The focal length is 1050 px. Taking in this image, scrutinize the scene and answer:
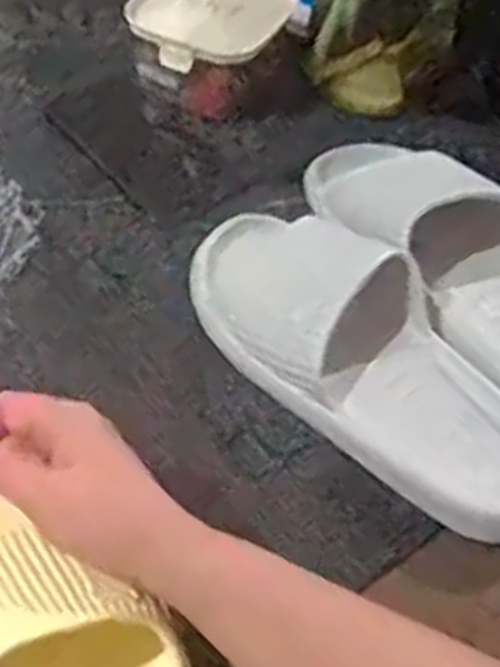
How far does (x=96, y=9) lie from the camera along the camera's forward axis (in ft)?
2.884

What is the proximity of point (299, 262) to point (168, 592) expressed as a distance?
247 mm

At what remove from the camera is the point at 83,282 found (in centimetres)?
68.1

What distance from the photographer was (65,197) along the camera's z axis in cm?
72.3

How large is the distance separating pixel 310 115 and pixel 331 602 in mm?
417

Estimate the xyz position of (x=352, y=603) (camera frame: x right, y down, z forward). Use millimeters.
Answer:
(47, 127, 503)

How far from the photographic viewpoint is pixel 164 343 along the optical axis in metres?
0.659

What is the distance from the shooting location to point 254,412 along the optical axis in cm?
63.5

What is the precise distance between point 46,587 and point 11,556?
0.029 metres

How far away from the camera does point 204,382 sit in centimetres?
64.8

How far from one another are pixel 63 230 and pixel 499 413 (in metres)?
0.301

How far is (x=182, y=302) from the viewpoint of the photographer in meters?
0.674

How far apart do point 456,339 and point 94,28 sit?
0.415 meters

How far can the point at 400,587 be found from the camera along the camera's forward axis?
0.588m

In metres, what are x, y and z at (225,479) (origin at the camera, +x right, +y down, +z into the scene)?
(-0.016, 0.085, 0.621)

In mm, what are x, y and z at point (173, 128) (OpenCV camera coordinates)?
(-59, -156, 796)

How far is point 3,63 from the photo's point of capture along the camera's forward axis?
2.696ft
